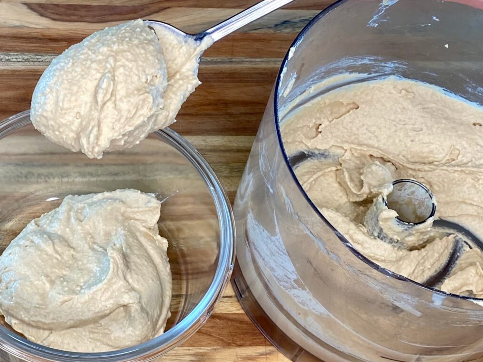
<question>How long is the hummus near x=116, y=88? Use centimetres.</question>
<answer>About 8.3 cm.</answer>
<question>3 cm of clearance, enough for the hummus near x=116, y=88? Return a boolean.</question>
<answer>False</answer>
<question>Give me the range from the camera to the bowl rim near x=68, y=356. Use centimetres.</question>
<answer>37.9 cm, roughly.</answer>
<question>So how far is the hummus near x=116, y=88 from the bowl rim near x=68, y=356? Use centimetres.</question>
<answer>It's about 11.5 cm.</answer>
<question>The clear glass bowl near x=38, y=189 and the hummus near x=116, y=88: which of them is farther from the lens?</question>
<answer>I'd go with the clear glass bowl.</answer>
